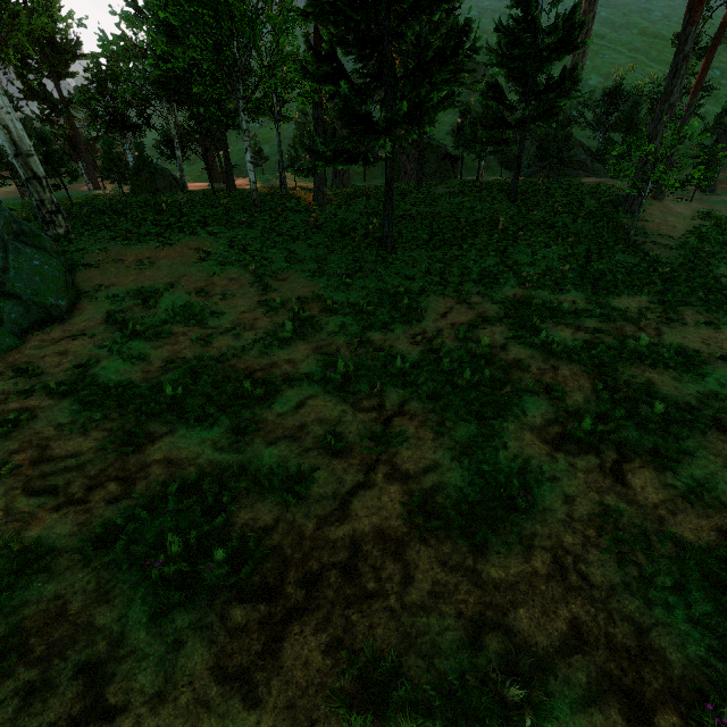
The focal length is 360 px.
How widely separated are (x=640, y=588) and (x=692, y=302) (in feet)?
41.4

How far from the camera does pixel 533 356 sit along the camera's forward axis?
389 inches

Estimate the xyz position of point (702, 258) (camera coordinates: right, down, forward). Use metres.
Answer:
(16.43, -5.09, 17.61)

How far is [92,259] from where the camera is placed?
15.1m

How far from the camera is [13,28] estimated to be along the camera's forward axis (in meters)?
27.6

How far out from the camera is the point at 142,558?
5125 millimetres

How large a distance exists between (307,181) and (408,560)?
4141 centimetres

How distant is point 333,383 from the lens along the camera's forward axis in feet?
29.8

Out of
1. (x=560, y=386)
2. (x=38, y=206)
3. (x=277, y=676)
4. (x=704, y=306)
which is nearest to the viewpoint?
(x=277, y=676)

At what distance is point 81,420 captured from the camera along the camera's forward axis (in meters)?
7.92

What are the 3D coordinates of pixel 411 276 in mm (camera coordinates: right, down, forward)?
(2031, -3655, 15289)

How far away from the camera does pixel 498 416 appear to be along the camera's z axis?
7.84 m

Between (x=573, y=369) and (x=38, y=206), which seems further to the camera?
(x=38, y=206)

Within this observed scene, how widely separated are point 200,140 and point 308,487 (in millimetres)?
44551

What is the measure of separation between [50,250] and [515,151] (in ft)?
148

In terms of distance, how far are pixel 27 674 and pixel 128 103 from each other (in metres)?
39.6

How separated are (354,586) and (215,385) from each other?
6.24 meters

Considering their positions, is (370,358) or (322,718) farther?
(370,358)

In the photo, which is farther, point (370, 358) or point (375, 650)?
point (370, 358)

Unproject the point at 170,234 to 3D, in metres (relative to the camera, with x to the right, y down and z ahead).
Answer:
(-8.77, -5.87, 16.56)

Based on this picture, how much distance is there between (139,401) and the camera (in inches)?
336

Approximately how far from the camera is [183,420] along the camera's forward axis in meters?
7.89

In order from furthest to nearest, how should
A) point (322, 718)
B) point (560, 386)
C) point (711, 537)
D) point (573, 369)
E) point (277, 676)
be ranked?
point (573, 369)
point (560, 386)
point (711, 537)
point (277, 676)
point (322, 718)
